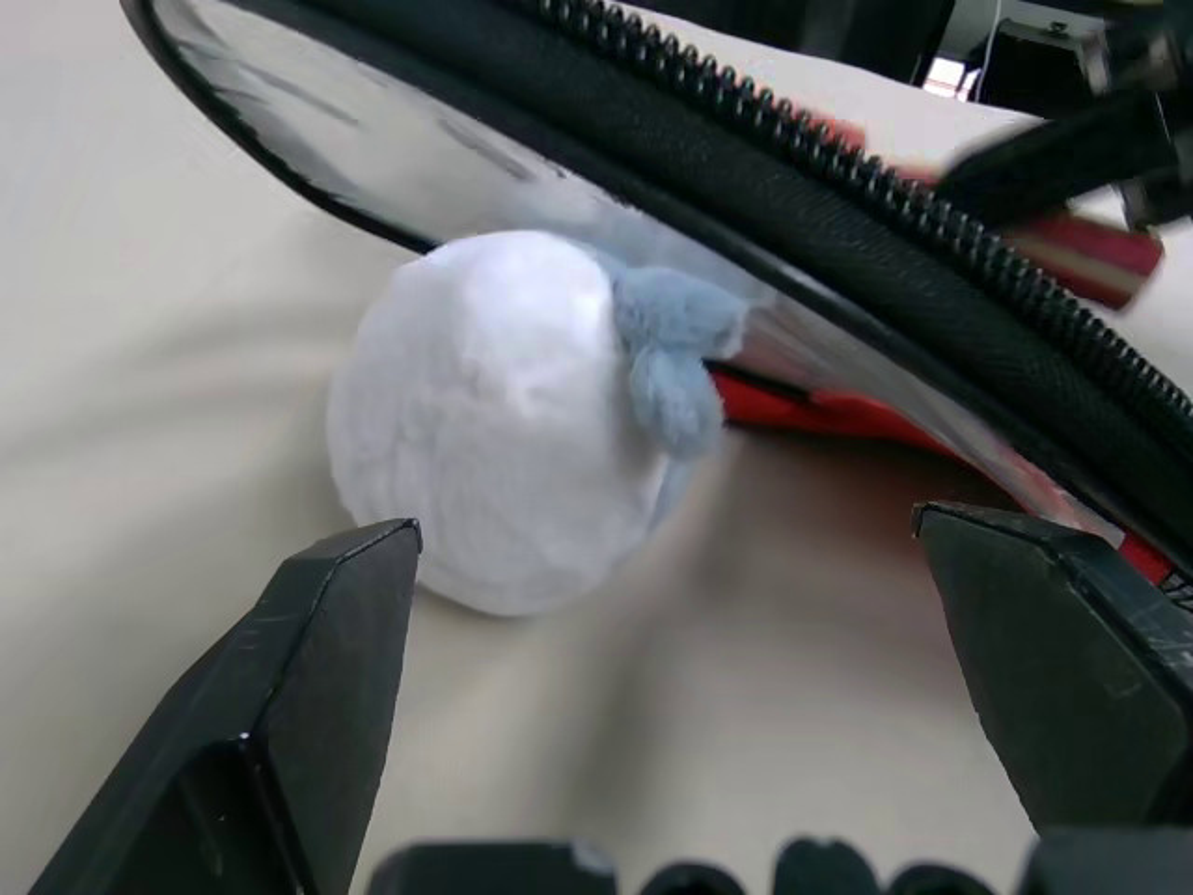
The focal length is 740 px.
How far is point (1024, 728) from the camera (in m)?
0.078
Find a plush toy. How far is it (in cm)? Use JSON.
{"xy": [524, 405], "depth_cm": 10.8}
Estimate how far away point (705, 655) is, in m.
0.149
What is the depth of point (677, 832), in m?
0.124
